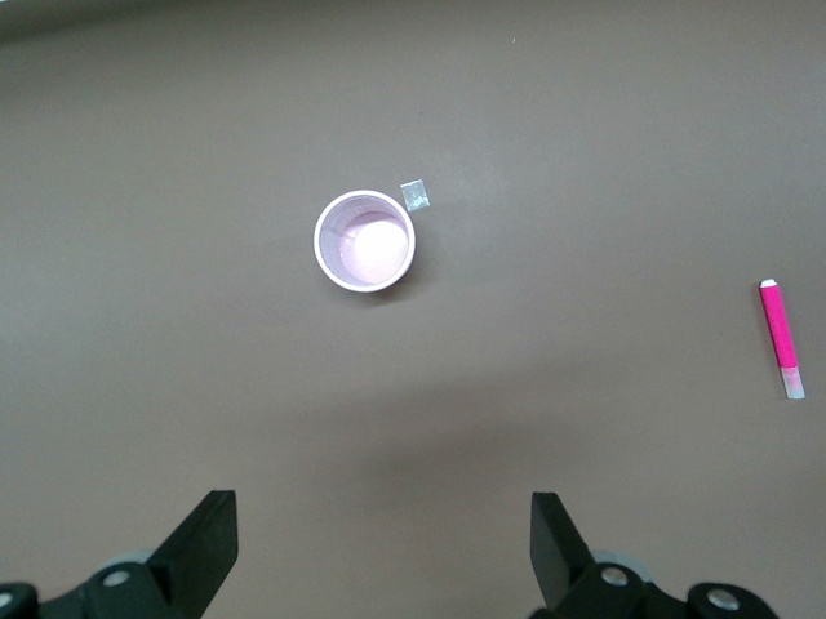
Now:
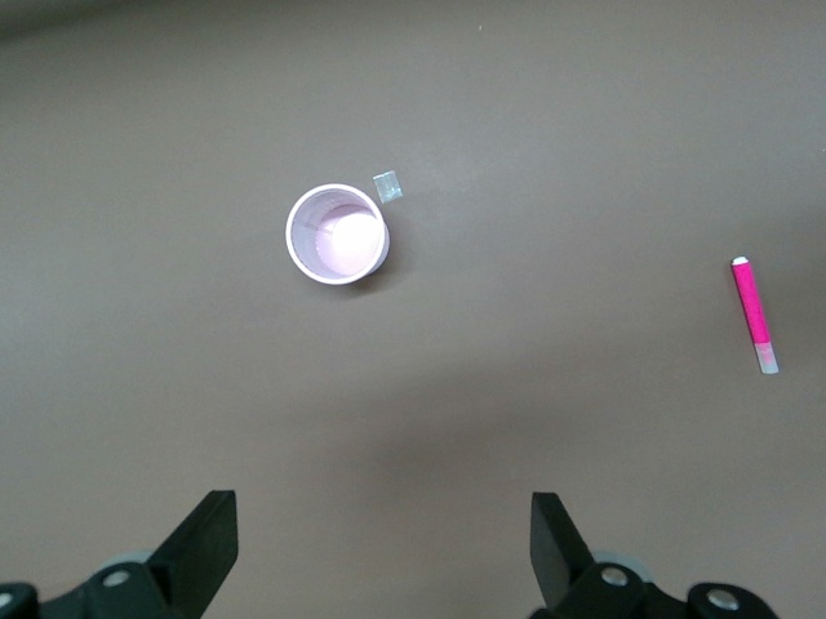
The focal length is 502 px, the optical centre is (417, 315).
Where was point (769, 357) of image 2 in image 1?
[796, 382]
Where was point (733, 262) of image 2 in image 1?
[761, 284]
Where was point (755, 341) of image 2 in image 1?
[781, 364]
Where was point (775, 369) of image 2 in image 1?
[801, 394]
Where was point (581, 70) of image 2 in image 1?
[614, 86]
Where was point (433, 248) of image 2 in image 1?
[458, 258]
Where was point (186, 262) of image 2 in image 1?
[208, 263]
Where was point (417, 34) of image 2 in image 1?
[450, 44]
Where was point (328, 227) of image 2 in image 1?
[351, 234]
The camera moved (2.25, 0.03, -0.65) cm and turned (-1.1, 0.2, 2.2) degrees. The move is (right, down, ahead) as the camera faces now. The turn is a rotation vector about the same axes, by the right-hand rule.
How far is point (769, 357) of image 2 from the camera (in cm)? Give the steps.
In image 1: (796, 382)
Lens distortion: small
With the camera's turn undone = (796, 382) rotated by (1.1, -0.2, -2.2) degrees = (795, 358)
Shift in x = 795 - 769 = 26 px
Pixels from centre = 795 - 417 = 378 px
Depth = (focal length * move right - pixels from centre * move ahead) / shift = (502 * 2.25 - 378 * (-0.65)) / 26 = (1129.5 - (-245.7)) / 26 = 1375.2 / 26 = 52.9 cm
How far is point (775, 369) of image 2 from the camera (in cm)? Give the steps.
In image 1: (801, 394)
Lens distortion: small
With the camera's turn undone = (801, 394) rotated by (1.1, -0.2, -2.2) degrees = (800, 369)
Shift in x = 800 - 775 = 25 px
Pixels from centre = 800 - 417 = 383 px
Depth = (focal length * move right - pixels from centre * move ahead) / shift = (502 * 2.25 - 383 * (-0.65)) / 25 = (1129.5 - (-248.95)) / 25 = 1378.45 / 25 = 55.1 cm
